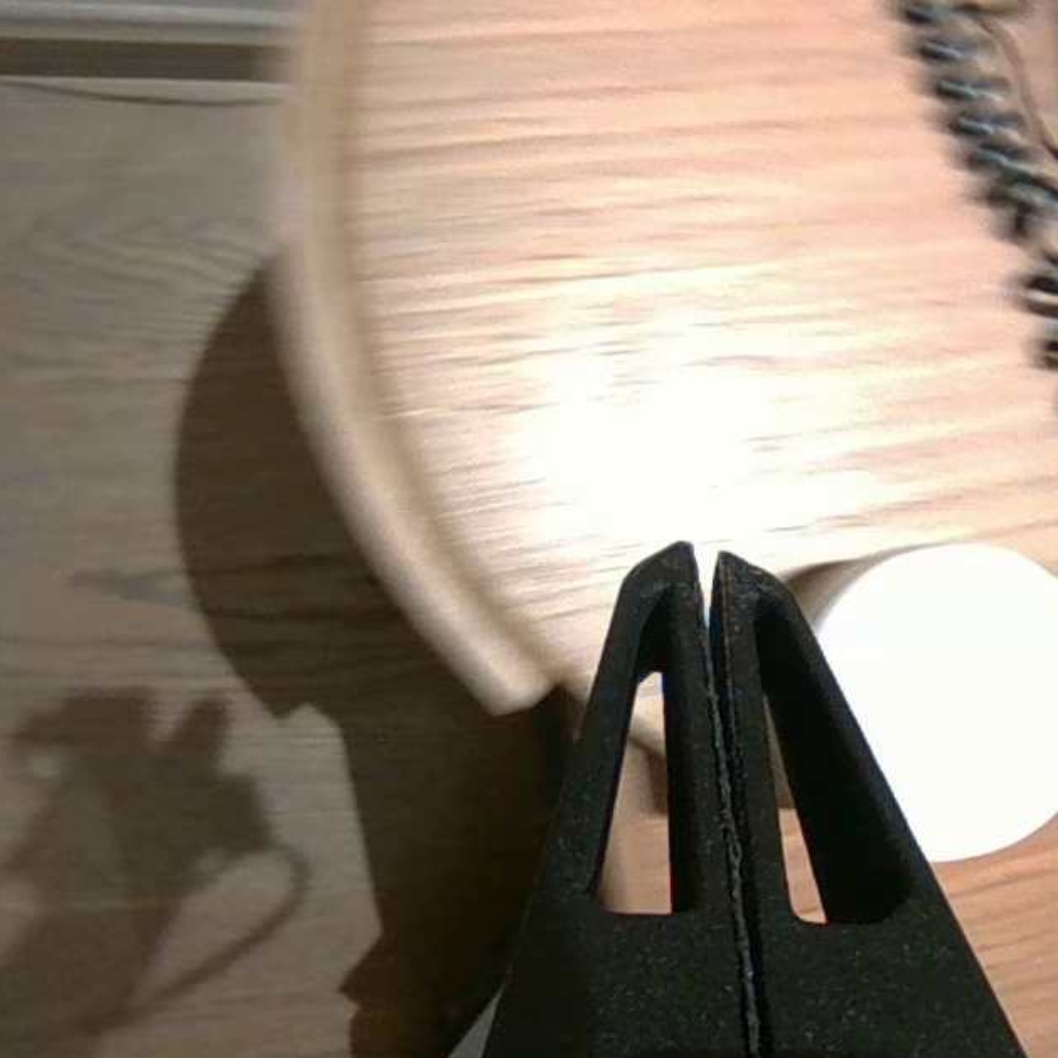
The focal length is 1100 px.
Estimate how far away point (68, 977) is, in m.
0.831
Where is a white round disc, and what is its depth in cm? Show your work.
Position in the image: (954, 629)
Opposite edges: (914, 551), (1047, 820)
Size in pixels = √((1047 - 914)² + (820 - 551)²) = 300 px
True size ≈ 7.7 cm
Depth = focal length × true size / size in pixels = 1100 × 7.7 / 300 = 28.2 cm
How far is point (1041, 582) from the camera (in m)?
0.267
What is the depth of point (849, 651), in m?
0.262
